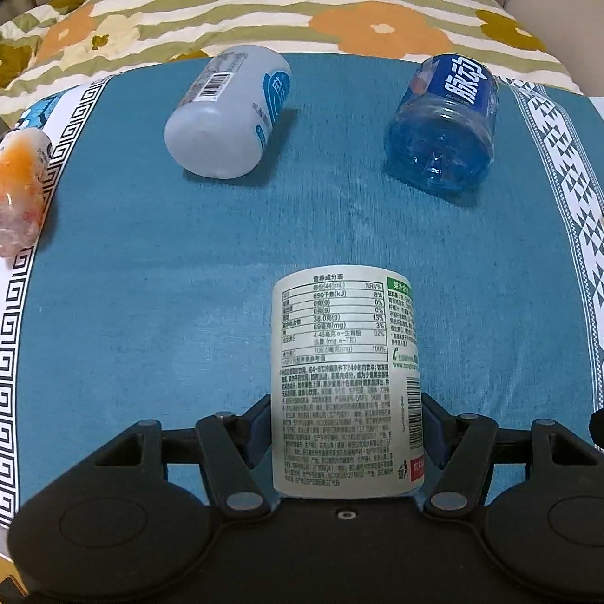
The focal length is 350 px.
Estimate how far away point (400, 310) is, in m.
0.124
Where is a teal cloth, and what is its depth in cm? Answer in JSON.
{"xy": [159, 265], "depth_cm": 17.6}
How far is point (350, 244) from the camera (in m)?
0.191
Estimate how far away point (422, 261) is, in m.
0.194
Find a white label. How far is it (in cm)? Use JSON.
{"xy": [347, 437], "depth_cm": 10.7}
